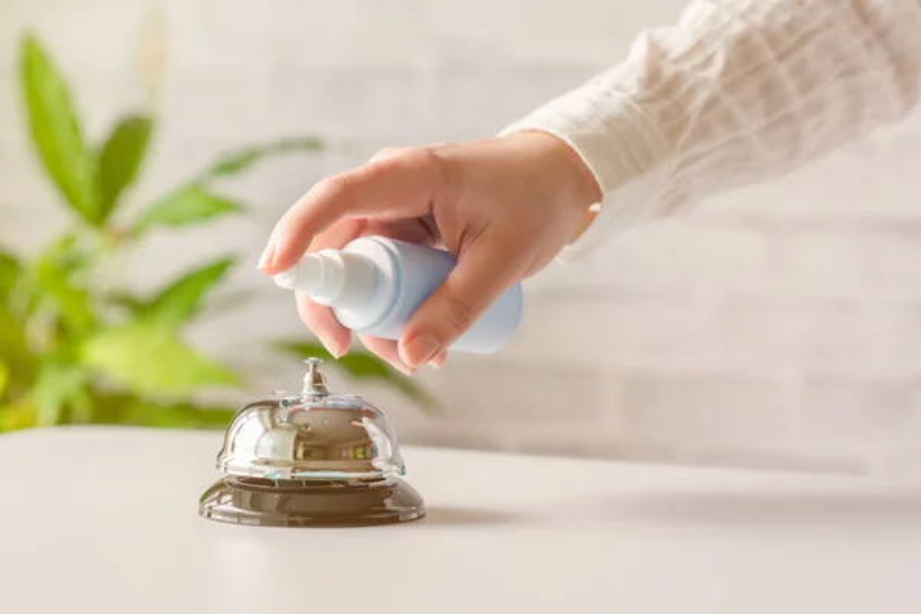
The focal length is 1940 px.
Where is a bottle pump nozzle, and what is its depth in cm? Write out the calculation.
Position in the image: (332, 278)
Opposite edges: (273, 277), (373, 280)
Apparent span = √((373 - 273)² + (280 - 277)²) = 100 px
Real span ≈ 3.9 cm
Depth = focal length × real span / apparent span = 1940 × 3.9 / 100 = 75.7 cm
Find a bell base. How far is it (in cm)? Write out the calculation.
Position in the image: (310, 502)
Opposite edges: (200, 502), (424, 505)
Apparent span = √((424 - 200)² + (505 - 502)²) = 224 px
Real span ≈ 8.7 cm
Depth = focal length × real span / apparent span = 1940 × 8.7 / 224 = 75.3 cm
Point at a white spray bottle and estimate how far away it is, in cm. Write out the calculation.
Position in the image: (395, 289)
Opposite edges: (278, 273), (521, 320)
Apparent span = √((521 - 278)² + (320 - 273)²) = 248 px
Real span ≈ 9.8 cm
Depth = focal length × real span / apparent span = 1940 × 9.8 / 248 = 76.7 cm
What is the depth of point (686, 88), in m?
0.91
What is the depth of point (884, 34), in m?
0.95
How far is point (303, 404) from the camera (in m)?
0.78
